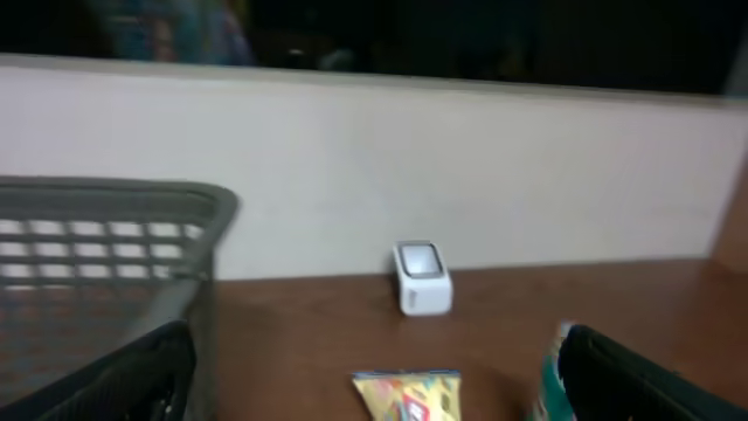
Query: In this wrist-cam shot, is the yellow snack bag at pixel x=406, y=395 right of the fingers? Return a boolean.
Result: True
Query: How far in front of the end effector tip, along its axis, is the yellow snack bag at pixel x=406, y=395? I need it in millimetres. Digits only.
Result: 215
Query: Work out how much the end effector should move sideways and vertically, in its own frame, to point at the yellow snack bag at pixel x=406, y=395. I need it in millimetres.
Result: 32 to the right and 294 down
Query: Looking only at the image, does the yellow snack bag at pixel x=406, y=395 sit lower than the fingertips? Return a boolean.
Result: True
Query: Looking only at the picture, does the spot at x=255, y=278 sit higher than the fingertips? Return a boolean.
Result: True
